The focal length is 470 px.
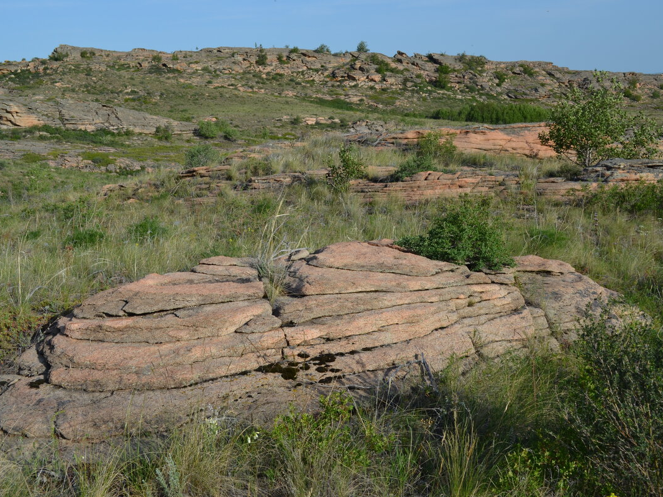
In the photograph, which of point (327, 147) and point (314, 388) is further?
point (327, 147)

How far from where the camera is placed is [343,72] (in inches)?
2619

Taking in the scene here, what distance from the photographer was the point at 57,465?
9.03ft

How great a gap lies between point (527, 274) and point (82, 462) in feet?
15.9

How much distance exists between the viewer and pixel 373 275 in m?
4.65

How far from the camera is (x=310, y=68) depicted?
6856 centimetres

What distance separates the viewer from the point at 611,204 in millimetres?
9363

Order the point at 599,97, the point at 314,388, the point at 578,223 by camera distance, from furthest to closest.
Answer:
1. the point at 599,97
2. the point at 578,223
3. the point at 314,388

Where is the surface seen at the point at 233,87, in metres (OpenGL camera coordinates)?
(-12.02, 19.76, -57.64)

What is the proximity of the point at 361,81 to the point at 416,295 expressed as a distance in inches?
2526

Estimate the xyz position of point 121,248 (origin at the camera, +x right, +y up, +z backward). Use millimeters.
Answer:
(-2789, 5, -6170)

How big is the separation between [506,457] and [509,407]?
2.45 feet

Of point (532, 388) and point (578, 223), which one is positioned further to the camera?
point (578, 223)

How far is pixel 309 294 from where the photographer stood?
430 centimetres

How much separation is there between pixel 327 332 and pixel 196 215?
6.65 meters

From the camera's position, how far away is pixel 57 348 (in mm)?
3621

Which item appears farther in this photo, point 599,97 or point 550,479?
point 599,97

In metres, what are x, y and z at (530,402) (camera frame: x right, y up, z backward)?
(1.48, -1.14, -3.55)

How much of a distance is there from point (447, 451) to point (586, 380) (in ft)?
3.58

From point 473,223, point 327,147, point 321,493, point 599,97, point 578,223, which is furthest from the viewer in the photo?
point 327,147

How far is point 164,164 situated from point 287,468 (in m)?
24.4

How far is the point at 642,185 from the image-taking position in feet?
32.1

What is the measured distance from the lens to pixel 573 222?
28.3ft
